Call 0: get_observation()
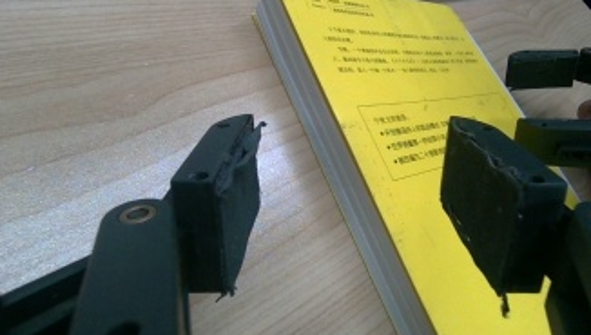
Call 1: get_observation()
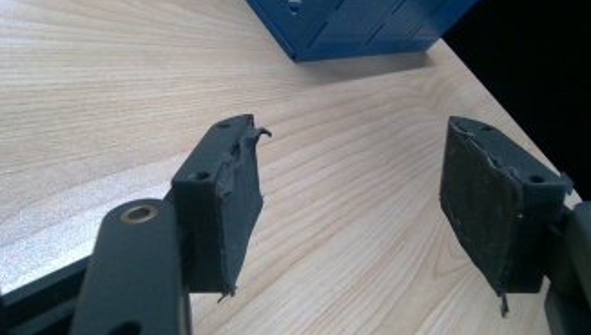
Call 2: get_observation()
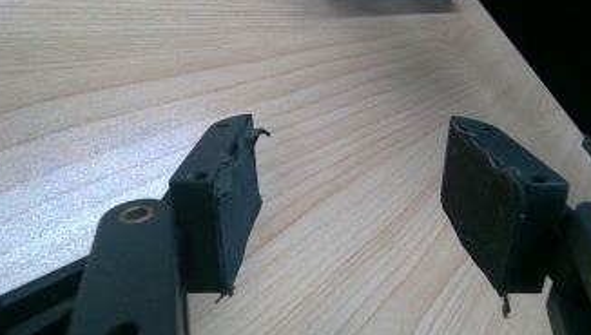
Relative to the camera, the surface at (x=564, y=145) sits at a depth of 0.397 m.
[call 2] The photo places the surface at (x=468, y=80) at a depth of 0.334 m.
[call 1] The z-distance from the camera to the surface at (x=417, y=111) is 0.363 m.
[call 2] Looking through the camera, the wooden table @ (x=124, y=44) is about 0.154 m away.
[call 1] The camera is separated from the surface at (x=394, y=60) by 0.402 m.
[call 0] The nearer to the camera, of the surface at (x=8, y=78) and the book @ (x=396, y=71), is the surface at (x=8, y=78).
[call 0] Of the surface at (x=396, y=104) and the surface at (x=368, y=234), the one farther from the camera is the surface at (x=396, y=104).
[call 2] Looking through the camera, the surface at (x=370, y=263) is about 0.168 m away.
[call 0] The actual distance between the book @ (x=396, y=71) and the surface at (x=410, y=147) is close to 0.043 m.
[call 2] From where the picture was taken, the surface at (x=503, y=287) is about 0.083 m away.
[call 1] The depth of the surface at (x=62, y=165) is 0.161 m.
